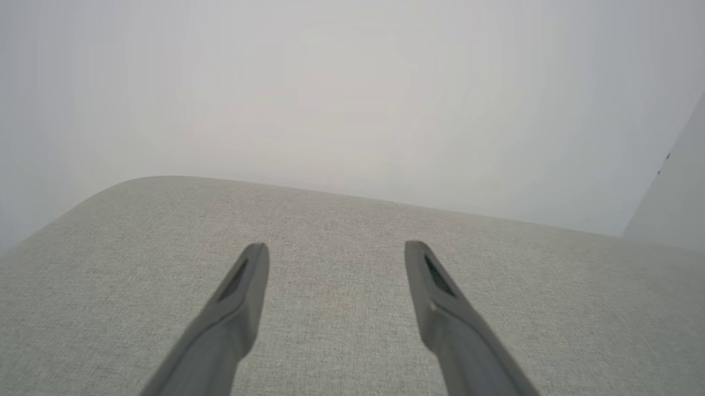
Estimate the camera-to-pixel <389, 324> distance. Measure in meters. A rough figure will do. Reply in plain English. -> Maybe 0.29 metres.
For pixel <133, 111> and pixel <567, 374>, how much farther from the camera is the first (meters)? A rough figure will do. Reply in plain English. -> Looks like 0.37 metres.
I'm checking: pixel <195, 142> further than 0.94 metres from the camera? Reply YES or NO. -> NO.
